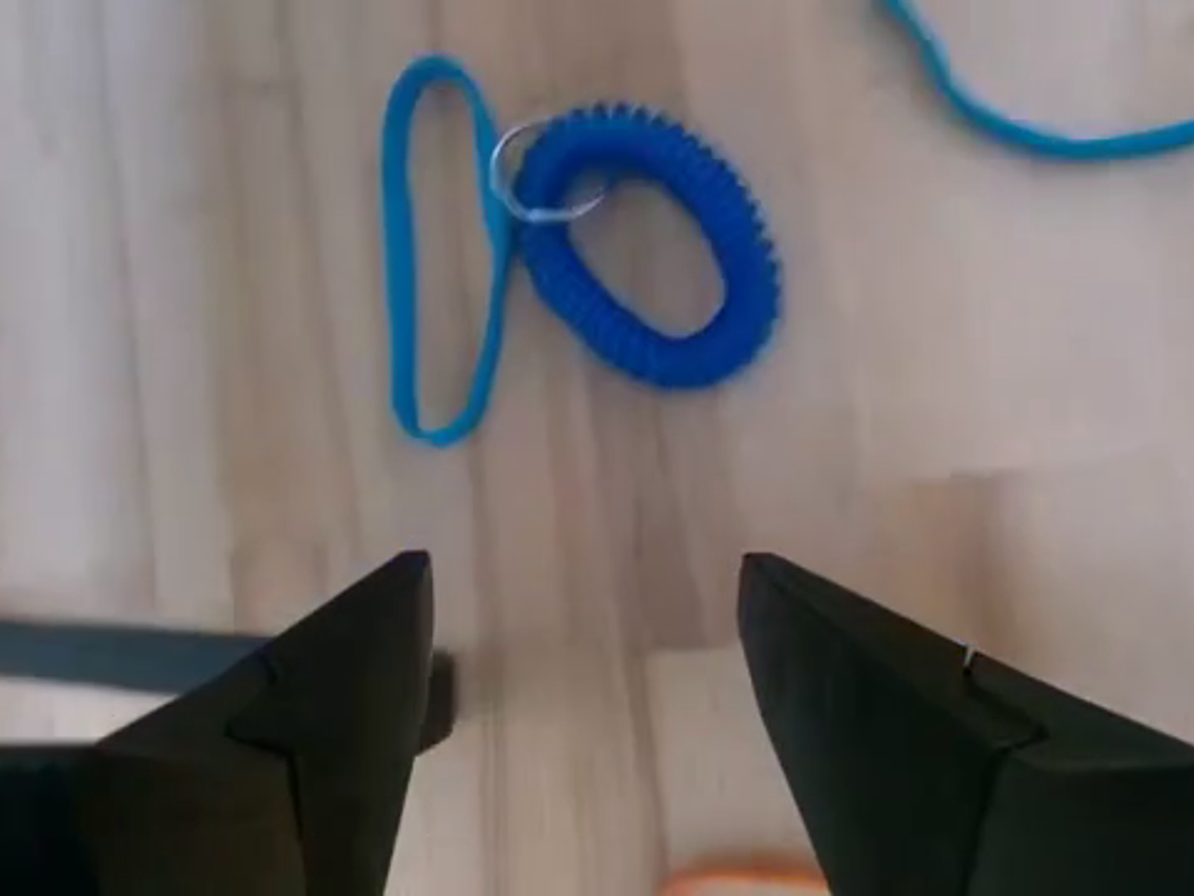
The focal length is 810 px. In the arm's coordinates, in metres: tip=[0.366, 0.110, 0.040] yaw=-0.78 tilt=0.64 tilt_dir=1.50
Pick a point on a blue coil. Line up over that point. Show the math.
Blue coil: pixel (620, 140)
Spot straight below the gripper: (678, 583)
Offset right in the image: about -0.005 m
Offset up in the image: about 0.082 m
Image right, in the arm's axes = (cos(yaw), sin(yaw)) = (cos(-0.78), sin(-0.78)) = (0.711, -0.703)
Image up, in the arm's axes = (-sin(yaw), cos(yaw)) = (0.703, 0.711)
Move = offset right * image right + offset up * image up = -0.005 * (0.711, -0.703) + 0.082 * (0.703, 0.711) = (0.054, 0.062) m
New position = tip + move = (0.366, 0.110) + (0.054, 0.062) = (0.420, 0.172) m
Distance to move = sqrt(0.054^2 + 0.062^2) = 0.082 m
Already lined up (within 0.02 m)? 0.082 >= 0.02, so no
